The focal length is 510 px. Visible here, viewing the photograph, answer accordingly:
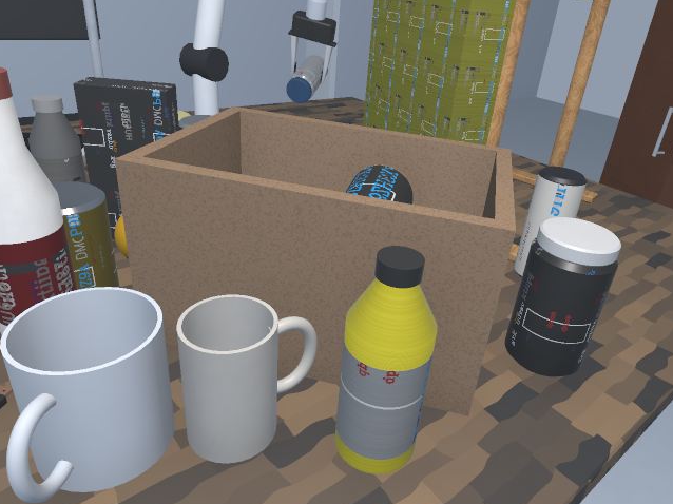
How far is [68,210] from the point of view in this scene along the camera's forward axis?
455 mm

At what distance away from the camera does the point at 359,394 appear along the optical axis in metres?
0.34

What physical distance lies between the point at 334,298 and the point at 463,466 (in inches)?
6.13

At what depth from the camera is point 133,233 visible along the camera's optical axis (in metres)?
0.43

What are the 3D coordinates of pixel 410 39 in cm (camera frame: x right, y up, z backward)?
(8.5, 24.3, -58.0)

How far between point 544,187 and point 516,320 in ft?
0.58

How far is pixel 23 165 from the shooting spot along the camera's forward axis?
1.248 ft

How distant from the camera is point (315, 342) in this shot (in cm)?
39.6

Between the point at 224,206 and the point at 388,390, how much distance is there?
182 mm

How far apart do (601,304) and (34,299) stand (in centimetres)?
46.1

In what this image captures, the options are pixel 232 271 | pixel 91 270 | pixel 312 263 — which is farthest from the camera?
pixel 91 270

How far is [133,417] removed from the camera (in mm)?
332

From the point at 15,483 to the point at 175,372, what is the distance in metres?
0.16

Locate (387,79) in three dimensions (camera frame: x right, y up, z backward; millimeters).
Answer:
(64, 216, -638)

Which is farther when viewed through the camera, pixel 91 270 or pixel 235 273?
pixel 91 270

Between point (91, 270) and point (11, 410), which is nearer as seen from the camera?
point (11, 410)

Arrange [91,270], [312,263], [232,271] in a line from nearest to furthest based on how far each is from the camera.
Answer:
[312,263], [232,271], [91,270]

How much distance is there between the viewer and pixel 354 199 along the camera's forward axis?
36.3 centimetres

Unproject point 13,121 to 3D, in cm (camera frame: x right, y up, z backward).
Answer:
(-22.5, 9.1, -37.0)

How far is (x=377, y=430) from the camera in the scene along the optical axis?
1.129 ft

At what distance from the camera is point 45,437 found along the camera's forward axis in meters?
0.32

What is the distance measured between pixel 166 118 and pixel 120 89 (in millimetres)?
52
